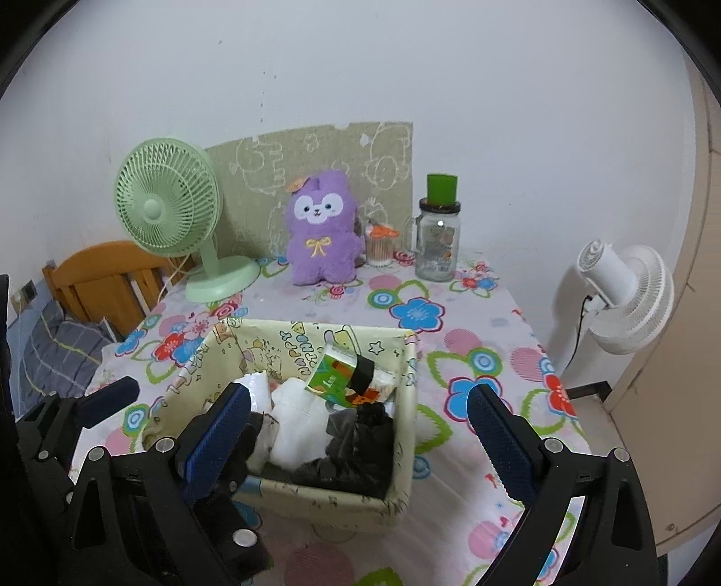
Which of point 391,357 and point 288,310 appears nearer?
point 391,357

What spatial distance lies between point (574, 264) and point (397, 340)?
66.5 cm

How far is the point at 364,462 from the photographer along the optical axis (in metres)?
0.16

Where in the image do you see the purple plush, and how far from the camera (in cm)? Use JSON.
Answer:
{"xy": [321, 230], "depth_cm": 45.8}

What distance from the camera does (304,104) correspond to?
423 millimetres

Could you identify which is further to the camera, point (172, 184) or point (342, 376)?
point (172, 184)

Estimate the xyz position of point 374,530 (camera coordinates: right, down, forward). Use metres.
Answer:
(0.012, 0.163, 0.156)

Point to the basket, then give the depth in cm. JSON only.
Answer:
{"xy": [401, 455], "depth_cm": 14.2}

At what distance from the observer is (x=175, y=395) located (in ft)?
0.60

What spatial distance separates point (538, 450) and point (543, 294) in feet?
2.42

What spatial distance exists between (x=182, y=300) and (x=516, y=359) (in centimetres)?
59.5

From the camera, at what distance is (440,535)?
0.16 metres

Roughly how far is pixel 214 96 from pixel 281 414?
2.001 ft

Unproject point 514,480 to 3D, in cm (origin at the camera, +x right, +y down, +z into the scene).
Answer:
(5.0, 5.4, 6.5)

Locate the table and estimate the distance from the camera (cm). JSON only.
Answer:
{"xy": [473, 473], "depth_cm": 20.4}

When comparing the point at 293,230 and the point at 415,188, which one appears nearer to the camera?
the point at 293,230

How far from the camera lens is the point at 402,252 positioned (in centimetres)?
58.1

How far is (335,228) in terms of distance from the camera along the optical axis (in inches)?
18.22

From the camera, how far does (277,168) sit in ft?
1.65

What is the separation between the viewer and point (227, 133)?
1.473 feet
